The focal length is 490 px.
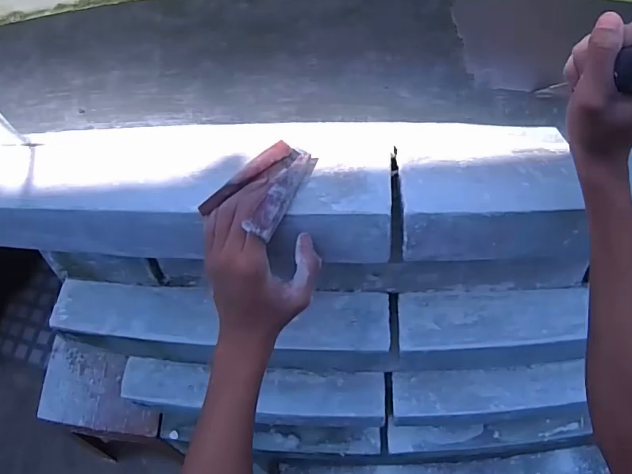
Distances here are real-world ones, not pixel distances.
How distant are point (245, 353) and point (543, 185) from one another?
11.87 inches

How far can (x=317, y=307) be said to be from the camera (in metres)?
0.674

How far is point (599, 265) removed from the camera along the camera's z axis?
31.9 cm

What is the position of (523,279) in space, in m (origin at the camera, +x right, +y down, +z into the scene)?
(0.282, 0.063, 0.629)

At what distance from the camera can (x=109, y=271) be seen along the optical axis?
69.0 cm

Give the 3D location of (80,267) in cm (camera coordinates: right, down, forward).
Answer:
(-36.6, 5.5, 69.6)

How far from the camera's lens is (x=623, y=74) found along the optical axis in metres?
0.224

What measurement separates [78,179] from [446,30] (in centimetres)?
38.6

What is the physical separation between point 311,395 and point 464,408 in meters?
0.273

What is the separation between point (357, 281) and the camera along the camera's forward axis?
0.660 m

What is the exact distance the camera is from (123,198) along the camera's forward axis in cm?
44.9

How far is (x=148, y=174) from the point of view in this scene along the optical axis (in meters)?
0.464

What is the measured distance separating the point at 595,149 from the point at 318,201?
0.231m

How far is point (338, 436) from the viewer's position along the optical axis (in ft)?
3.439

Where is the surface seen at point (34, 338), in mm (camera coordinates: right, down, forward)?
(-1243, 470, 1857)

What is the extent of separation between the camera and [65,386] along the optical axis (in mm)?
1264
